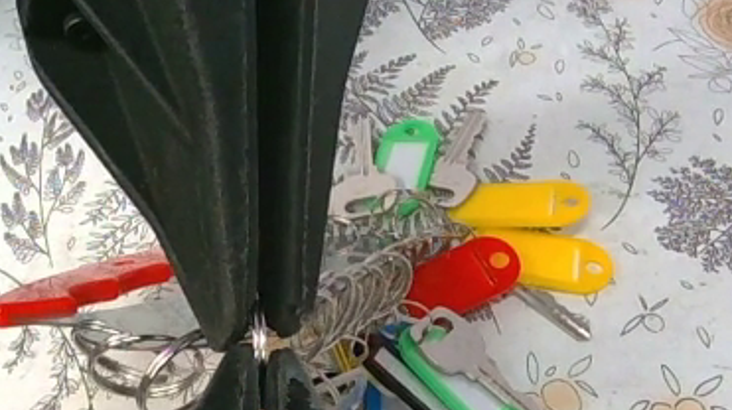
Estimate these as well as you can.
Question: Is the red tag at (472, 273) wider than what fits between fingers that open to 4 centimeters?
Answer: no

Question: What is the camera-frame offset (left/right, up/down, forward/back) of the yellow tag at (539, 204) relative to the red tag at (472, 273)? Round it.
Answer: 3 centimeters to the right, 2 centimeters up and 3 centimeters forward

